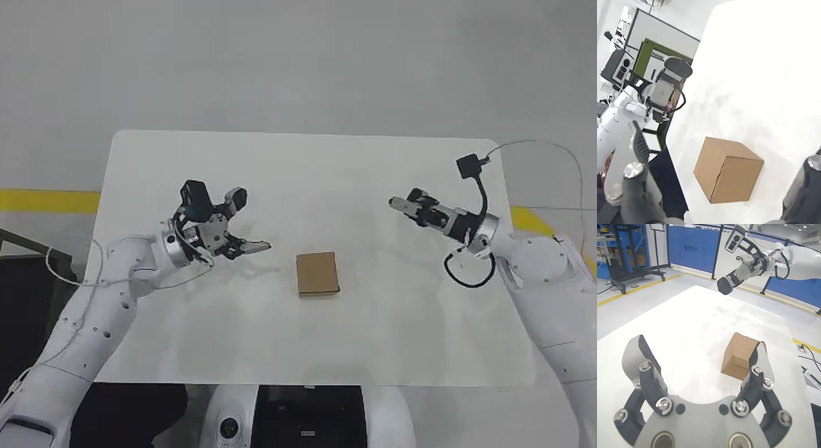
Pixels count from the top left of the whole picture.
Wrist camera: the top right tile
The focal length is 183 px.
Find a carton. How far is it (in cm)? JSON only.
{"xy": [728, 176], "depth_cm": 29.3}
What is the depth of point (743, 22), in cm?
49.8
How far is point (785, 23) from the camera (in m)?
0.359
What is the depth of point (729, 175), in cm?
29.3
